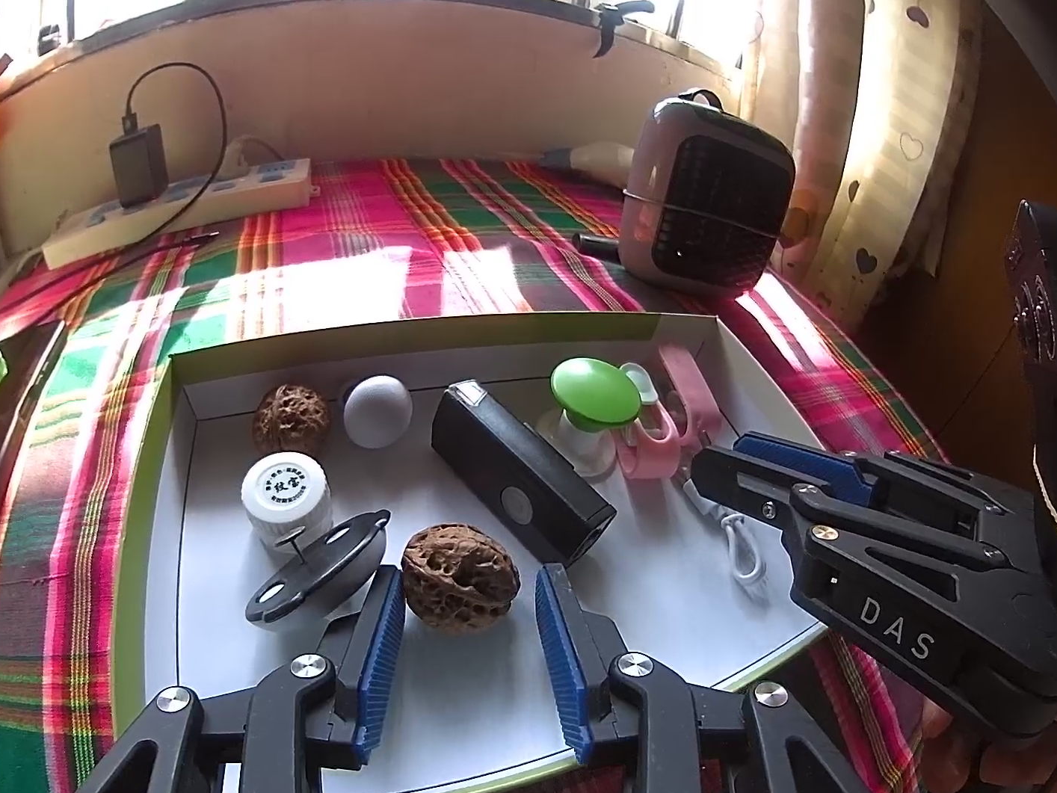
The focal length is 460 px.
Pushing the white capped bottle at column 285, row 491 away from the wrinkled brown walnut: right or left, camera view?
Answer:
left
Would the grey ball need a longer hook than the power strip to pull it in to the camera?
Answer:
no
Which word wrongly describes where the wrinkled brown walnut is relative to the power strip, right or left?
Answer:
left
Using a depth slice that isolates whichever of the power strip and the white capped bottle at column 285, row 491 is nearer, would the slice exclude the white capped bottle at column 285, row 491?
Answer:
no
